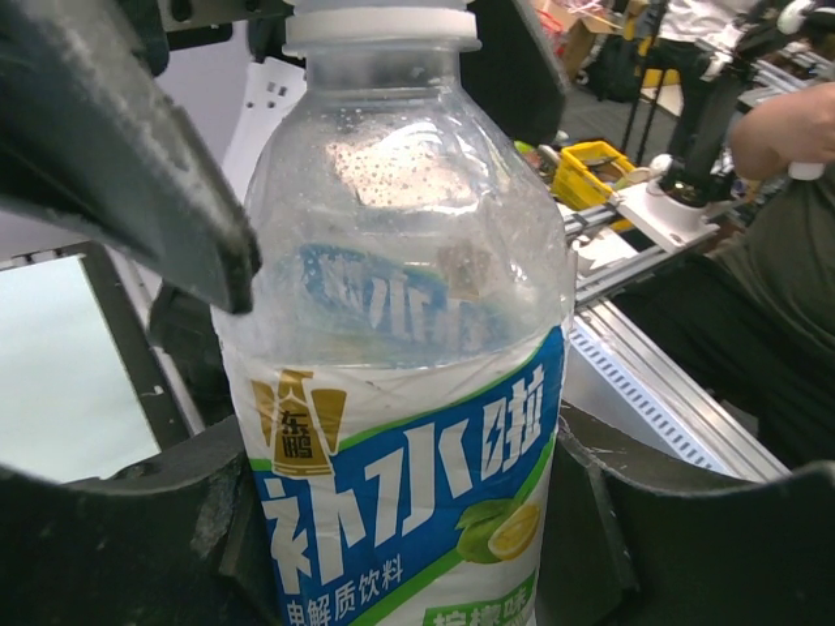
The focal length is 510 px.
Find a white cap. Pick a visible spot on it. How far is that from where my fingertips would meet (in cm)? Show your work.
Where the fingertips would meet: pixel (415, 377), depth ≈ 14.9 cm
White cap: pixel (320, 20), depth ≈ 8.3 cm
Ahead = object depth − fingertip depth = 8.3 − 14.9 = -6.6 cm
Right of the fingertips ≈ -1.5 cm
Down from the fingertips ≈ -6.6 cm
Distance = √(ahead² + right² + down²) = √((-6.6)² + (-1.5)² + (-6.6)²) = 9.5 cm
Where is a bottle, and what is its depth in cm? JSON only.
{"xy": [395, 357], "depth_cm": 7.9}
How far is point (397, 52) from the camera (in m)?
0.086
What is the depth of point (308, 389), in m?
0.078
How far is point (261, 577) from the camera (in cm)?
9.0
